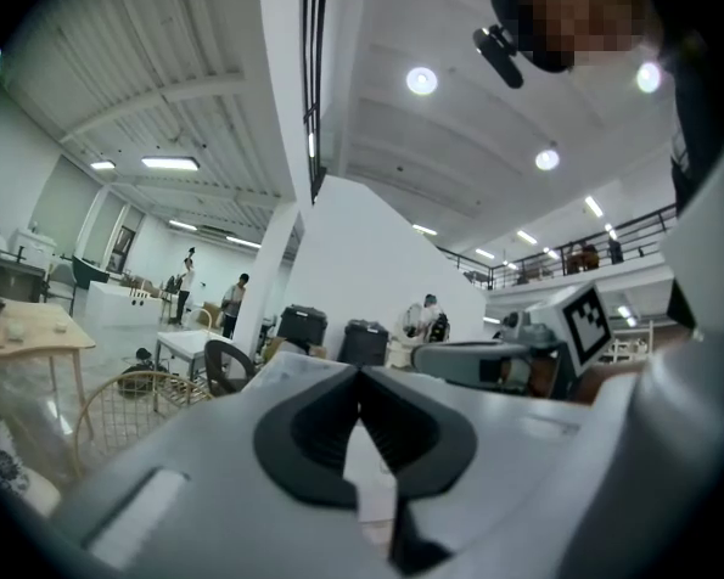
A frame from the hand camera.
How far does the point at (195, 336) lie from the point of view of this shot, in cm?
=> Approximately 142.8 centimetres.
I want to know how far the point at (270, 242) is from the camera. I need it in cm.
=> Depth: 203.2 centimetres.
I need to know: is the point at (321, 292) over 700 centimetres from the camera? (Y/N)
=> N
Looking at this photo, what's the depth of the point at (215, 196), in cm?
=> Depth: 234.3 centimetres.
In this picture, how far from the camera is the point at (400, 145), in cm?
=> It's roughly 448.3 centimetres from the lens.
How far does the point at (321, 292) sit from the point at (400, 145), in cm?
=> Around 494.0 centimetres.
